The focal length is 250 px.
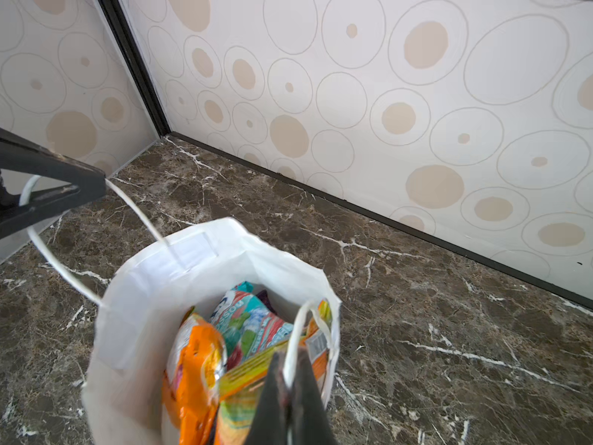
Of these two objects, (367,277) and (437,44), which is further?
(367,277)

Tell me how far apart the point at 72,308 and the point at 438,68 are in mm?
728

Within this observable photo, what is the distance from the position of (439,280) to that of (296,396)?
524 mm

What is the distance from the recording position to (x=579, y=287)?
512 millimetres

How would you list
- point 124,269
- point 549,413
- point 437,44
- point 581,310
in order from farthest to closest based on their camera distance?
1. point 581,310
2. point 549,413
3. point 437,44
4. point 124,269

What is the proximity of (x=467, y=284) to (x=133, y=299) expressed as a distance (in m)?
0.564

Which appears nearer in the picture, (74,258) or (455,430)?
(455,430)

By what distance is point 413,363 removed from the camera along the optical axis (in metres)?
0.422

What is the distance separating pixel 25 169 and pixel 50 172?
1.1cm

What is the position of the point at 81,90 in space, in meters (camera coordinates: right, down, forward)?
(-0.503, -0.287, 0.569)

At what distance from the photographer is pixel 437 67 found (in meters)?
0.379

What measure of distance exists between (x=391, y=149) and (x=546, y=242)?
0.332 metres

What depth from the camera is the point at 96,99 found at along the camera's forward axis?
0.602 meters

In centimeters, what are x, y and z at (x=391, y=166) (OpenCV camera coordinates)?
(19.9, -11.0, 53.1)

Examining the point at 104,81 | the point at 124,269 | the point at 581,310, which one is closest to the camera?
the point at 124,269

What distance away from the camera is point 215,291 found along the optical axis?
0.271 metres

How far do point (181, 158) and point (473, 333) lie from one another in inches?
29.95

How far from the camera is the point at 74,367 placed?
40.0 cm

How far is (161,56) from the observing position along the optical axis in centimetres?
60.9

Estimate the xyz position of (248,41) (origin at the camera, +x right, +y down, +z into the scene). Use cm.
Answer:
(-9.4, -33.1, 48.3)

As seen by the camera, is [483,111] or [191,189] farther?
[191,189]

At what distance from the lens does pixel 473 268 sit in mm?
524

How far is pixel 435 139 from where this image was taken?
45.2 centimetres
